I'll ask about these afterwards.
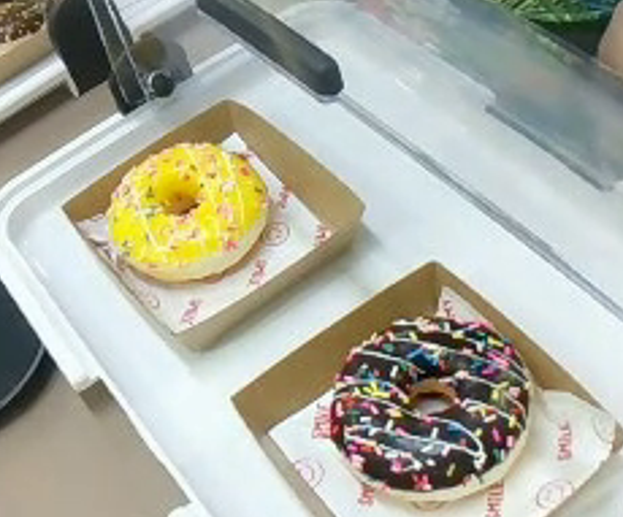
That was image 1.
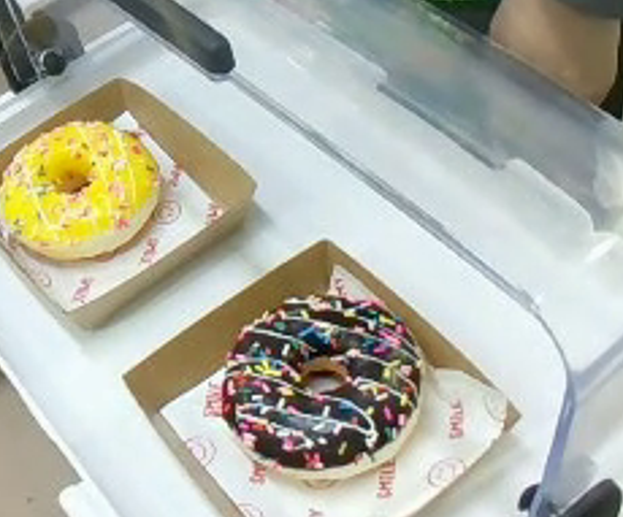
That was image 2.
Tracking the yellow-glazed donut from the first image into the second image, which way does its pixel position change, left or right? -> left
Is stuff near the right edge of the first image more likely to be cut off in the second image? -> no
